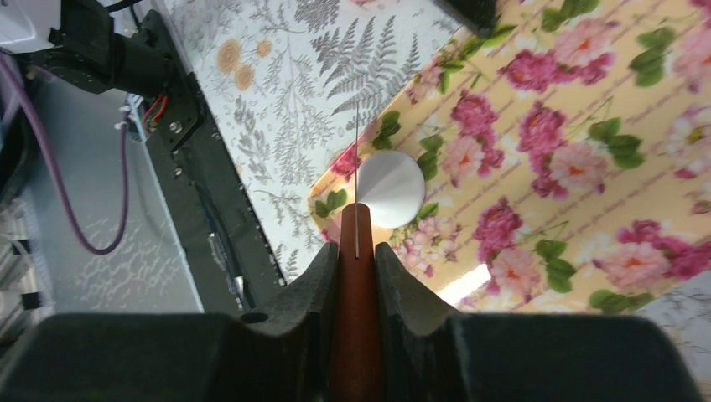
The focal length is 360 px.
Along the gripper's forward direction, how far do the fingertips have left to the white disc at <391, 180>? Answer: About 116 mm.
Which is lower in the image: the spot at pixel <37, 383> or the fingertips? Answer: The spot at pixel <37, 383>.
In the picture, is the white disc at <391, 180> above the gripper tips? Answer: Yes.
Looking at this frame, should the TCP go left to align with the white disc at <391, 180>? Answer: No.
